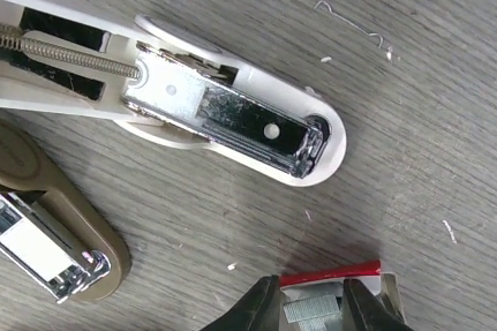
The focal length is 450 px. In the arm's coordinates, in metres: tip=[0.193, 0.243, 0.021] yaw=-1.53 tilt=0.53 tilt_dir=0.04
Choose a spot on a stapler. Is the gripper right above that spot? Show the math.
Stapler: pixel (14, 198)
Spot straight below the gripper: (310, 287)
Gap right in the image ≈ -0.086 m
Gap up in the image ≈ 0.034 m
Image right, in the arm's axes = (cos(yaw), sin(yaw)) = (cos(-1.53), sin(-1.53)) = (0.041, -0.999)
Image up, in the arm's axes = (-sin(yaw), cos(yaw)) = (0.999, 0.041)
Move = gap right × image right + gap up × image up = -0.086 × (0.041, -0.999) + 0.034 × (0.999, 0.041) = (0.030, 0.087) m
New position = tip + move = (0.193, 0.243) + (0.030, 0.087) = (0.223, 0.330) m
Length of the move = √(0.030² + 0.087²) = 0.092 m
Lined up (within 0.02 m)? 0.092 ≥ 0.02, so no
